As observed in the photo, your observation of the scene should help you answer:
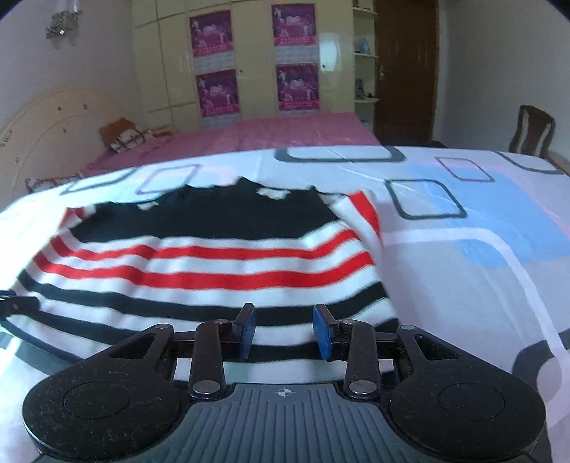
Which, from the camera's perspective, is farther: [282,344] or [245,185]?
[245,185]

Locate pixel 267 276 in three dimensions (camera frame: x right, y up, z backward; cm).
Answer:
(-1.5, -2.6, -22.2)

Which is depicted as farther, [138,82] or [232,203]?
[138,82]

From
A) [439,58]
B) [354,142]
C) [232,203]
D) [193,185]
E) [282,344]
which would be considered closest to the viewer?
[282,344]

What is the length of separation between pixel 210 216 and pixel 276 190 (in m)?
0.100

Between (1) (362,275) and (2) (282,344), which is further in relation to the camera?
(1) (362,275)

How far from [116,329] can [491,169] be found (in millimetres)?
663

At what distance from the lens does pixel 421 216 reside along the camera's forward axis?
30.5 cm

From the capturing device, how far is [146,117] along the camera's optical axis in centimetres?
220.1

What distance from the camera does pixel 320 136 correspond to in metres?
1.356

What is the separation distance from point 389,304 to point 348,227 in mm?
102

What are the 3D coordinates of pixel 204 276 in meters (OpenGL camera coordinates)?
(-0.070, -0.026, -0.221)

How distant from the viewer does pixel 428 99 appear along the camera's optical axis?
8.300 feet

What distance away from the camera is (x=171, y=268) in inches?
8.98

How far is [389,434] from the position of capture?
0.137 ft

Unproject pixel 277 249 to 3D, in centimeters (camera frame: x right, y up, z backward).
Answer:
(-0.8, -0.3, -25.4)

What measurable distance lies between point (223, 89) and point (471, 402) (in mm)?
2648

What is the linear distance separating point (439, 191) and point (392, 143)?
2.804 meters

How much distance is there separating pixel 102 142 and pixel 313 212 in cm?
201.9

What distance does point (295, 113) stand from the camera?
230.9 centimetres

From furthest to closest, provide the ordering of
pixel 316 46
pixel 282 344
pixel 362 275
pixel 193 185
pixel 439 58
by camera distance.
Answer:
pixel 439 58, pixel 316 46, pixel 193 185, pixel 362 275, pixel 282 344

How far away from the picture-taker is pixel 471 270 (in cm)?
22.4

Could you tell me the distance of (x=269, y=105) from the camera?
7.400 ft
